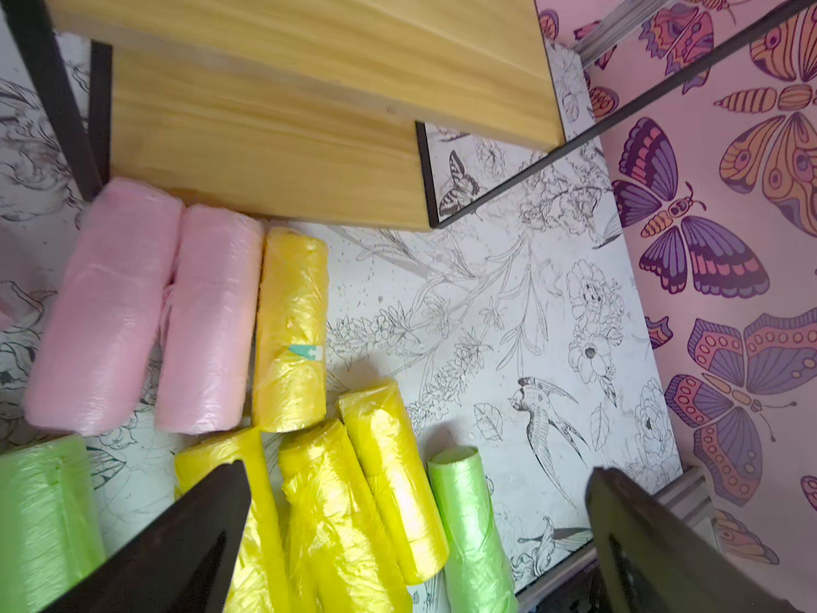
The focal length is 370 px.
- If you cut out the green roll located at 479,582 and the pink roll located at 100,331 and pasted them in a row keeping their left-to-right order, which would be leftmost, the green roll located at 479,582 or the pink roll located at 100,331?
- The pink roll.
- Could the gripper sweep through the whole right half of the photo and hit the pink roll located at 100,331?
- No.
